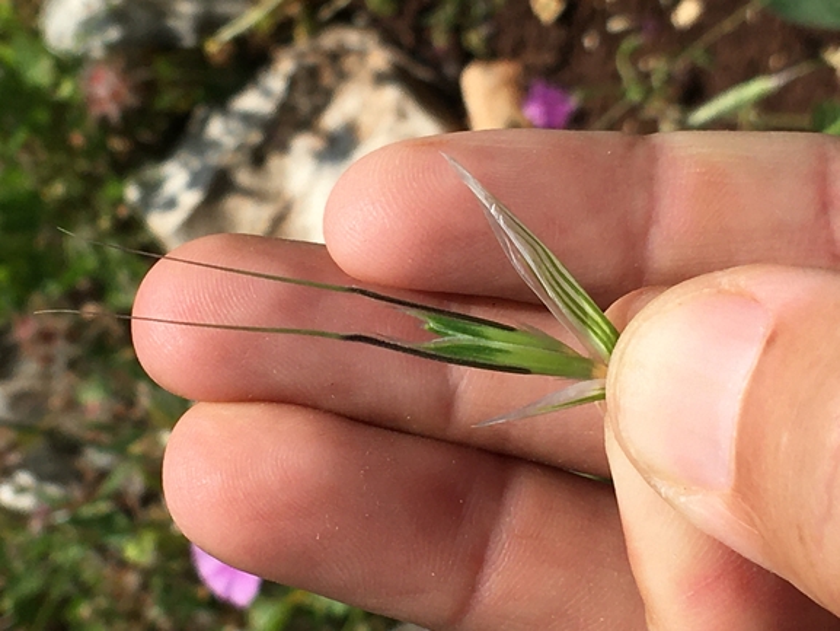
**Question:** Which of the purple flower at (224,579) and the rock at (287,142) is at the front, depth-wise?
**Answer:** The purple flower

